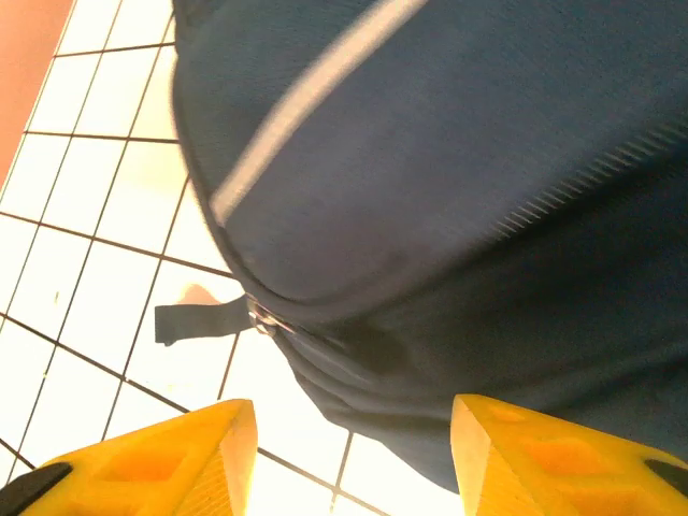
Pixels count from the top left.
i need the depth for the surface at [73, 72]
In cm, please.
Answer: About 48.2 centimeters
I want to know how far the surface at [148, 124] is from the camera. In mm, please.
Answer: About 394 millimeters
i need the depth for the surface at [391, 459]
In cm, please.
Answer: About 22.5 centimeters
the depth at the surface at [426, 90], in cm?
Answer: About 9.3 centimeters
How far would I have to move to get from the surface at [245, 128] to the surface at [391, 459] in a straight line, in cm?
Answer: About 18.3 centimeters
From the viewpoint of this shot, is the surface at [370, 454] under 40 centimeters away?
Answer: Yep
